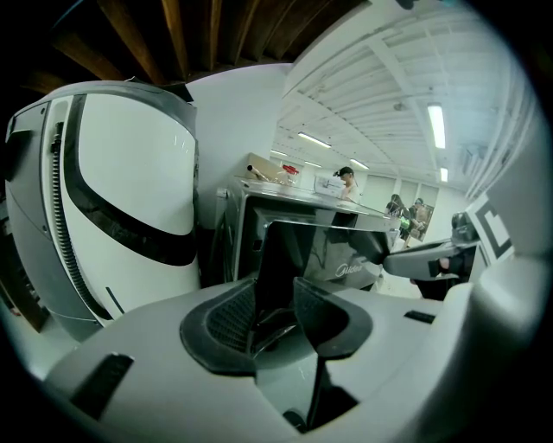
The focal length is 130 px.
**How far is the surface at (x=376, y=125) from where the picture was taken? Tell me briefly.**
The camera sees the surface at (x=376, y=125) at a depth of 79.2 inches.

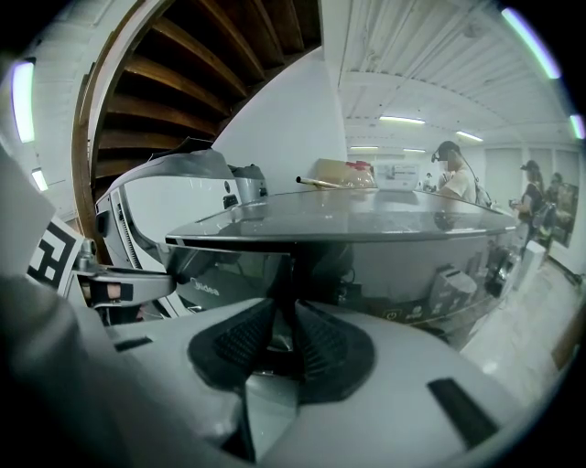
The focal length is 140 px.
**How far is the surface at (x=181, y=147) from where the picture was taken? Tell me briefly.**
The camera sees the surface at (x=181, y=147) at a depth of 15.6 inches.

